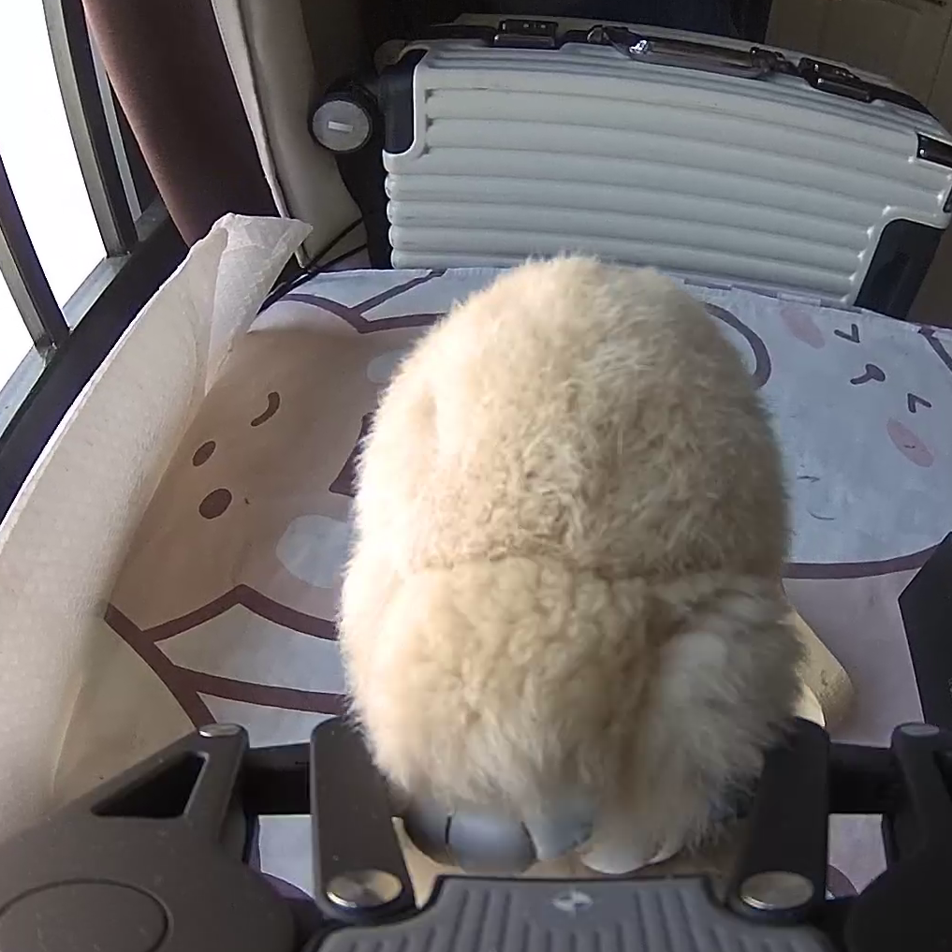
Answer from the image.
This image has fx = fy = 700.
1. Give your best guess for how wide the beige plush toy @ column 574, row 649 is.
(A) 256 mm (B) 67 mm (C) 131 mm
B
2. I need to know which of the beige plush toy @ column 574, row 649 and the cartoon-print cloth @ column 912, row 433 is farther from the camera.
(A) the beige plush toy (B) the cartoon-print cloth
B
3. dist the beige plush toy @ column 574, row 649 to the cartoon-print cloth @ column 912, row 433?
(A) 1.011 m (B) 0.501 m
B
